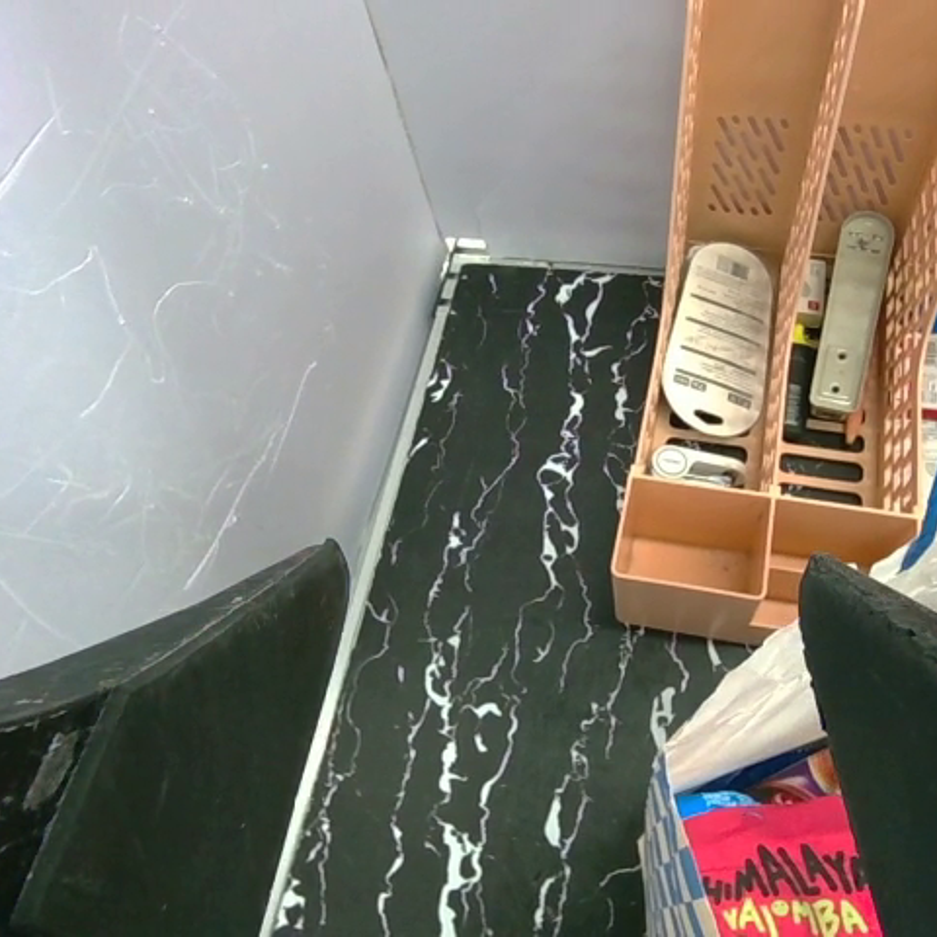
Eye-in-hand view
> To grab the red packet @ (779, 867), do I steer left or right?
Pretty sure it's right.
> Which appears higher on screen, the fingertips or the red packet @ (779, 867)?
In the picture, the fingertips appear higher than the red packet @ (779, 867).
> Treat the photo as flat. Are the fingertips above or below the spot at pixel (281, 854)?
The fingertips appear above the spot at pixel (281, 854) in the photo.
